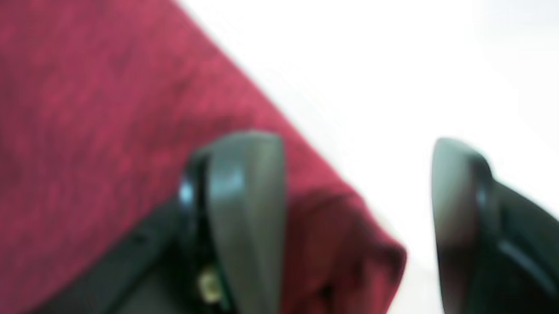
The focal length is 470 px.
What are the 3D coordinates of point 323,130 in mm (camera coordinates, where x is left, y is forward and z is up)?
(-15, 156, 9)

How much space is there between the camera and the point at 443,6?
6.40 inches

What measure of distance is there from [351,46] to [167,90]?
0.061 m

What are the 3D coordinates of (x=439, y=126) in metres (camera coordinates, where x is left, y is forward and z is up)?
(-0.054, 0.155, 0.010)

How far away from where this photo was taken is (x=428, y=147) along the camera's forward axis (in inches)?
6.04

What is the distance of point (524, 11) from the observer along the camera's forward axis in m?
0.160

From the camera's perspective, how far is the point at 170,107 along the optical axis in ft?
0.486

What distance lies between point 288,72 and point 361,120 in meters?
0.029

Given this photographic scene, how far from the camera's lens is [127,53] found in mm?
159

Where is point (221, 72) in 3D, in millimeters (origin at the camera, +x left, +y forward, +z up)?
(17, 158, 26)

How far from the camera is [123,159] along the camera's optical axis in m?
0.144

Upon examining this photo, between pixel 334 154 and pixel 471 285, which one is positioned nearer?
pixel 471 285

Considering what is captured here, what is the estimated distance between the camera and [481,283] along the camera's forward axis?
0.080 m

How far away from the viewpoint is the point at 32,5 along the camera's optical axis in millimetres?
161

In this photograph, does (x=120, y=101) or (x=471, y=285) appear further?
(x=120, y=101)

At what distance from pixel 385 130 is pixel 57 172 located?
10.0 centimetres

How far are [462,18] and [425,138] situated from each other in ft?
0.149

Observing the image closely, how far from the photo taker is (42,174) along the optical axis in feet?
0.487

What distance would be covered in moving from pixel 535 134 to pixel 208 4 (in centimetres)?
11.9

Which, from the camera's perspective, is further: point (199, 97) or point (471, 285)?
point (199, 97)

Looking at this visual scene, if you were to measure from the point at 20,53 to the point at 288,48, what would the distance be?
7.9cm
